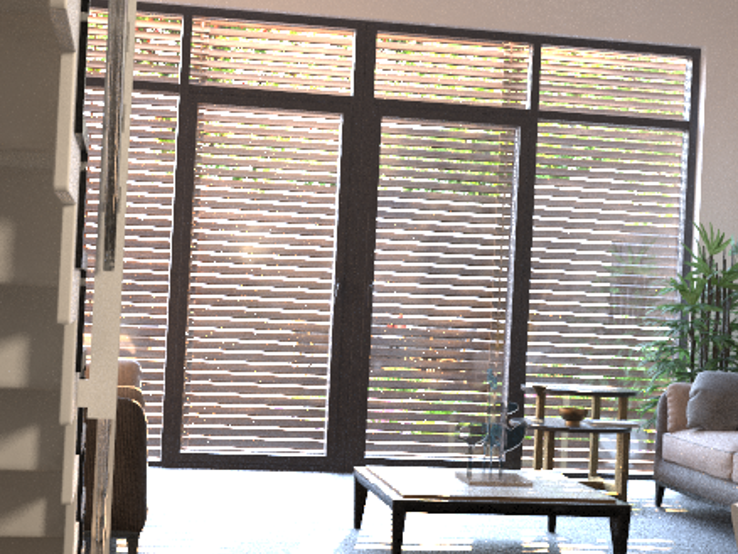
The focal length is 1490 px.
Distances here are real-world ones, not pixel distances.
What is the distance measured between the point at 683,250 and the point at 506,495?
13.2 feet

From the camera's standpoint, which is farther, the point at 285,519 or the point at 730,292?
the point at 730,292

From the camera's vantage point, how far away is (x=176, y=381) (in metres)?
9.41

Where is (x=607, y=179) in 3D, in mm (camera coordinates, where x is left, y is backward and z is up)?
(-1597, -9953, 654)

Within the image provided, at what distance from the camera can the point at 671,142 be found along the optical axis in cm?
1003

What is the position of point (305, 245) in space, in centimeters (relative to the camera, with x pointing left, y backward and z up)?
(41, -962, 21)

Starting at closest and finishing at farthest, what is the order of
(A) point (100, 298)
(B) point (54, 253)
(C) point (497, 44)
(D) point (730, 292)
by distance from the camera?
1. (B) point (54, 253)
2. (A) point (100, 298)
3. (D) point (730, 292)
4. (C) point (497, 44)

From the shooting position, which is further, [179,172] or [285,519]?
[179,172]

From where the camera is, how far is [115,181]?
2.46m

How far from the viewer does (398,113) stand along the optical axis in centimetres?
964

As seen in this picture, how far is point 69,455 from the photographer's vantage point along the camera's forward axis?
2.69 m

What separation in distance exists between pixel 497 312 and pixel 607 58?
1.86 m

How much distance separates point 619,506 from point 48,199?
465cm

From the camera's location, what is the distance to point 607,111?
995cm

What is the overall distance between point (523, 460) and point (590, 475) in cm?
50

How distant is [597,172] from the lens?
9945 mm

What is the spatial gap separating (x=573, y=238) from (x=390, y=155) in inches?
53.2

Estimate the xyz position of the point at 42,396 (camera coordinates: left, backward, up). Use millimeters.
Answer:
(593, -2731, -218)

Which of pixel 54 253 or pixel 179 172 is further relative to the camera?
pixel 179 172

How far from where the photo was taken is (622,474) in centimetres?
874

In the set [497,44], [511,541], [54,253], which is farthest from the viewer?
[497,44]

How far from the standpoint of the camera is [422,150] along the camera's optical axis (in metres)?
9.75

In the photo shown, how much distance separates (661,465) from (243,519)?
2.55 meters
